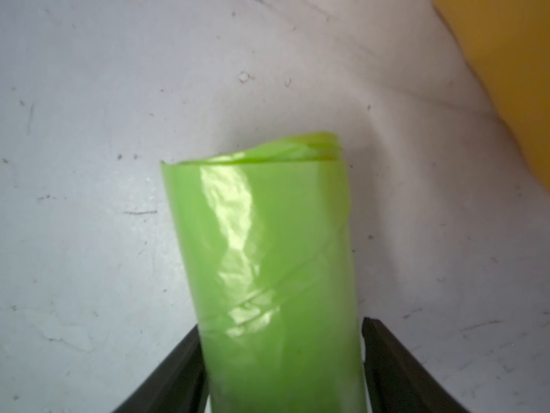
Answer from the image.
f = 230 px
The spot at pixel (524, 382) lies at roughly 10.3 cm from the camera.
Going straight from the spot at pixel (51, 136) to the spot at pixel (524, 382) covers 23.1 cm.
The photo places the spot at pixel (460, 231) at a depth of 9.5 cm.
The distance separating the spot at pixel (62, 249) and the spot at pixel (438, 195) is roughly 16.1 cm.
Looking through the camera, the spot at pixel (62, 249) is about 10.4 cm away.
